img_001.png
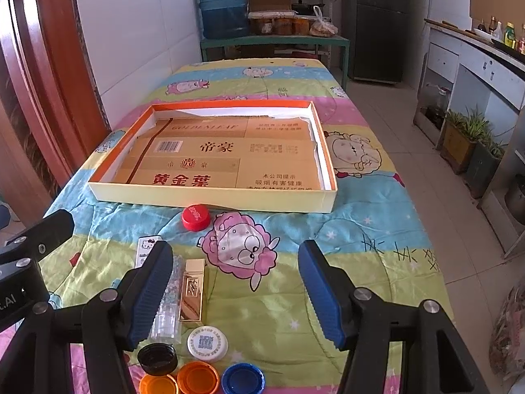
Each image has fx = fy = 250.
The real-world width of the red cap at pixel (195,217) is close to 32mm.
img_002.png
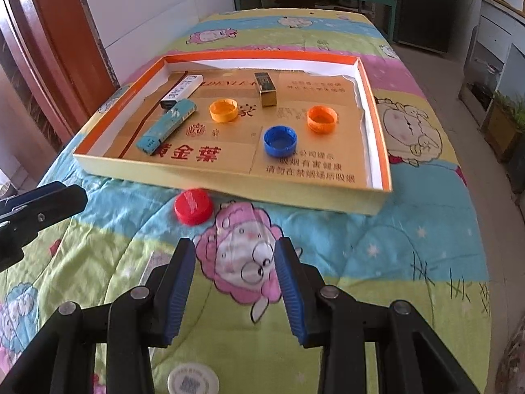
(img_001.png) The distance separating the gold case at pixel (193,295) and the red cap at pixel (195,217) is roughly 91mm.
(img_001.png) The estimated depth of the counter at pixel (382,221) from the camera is 244mm.
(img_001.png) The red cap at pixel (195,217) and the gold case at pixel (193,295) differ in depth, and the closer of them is the gold case.
